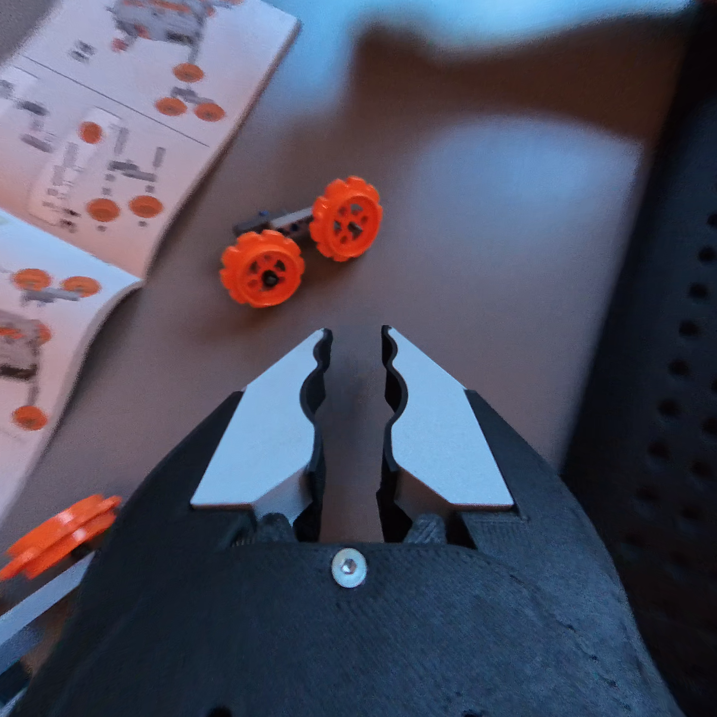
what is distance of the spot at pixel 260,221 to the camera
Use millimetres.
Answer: Its depth is about 159 millimetres.
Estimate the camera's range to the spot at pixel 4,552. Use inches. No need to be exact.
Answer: It's about 6 inches away.
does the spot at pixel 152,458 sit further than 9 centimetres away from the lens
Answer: yes
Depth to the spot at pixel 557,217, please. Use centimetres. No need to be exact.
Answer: Depth: 18 centimetres.
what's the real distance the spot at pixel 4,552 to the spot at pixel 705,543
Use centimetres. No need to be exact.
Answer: ~34 centimetres
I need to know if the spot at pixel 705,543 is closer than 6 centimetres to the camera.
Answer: no
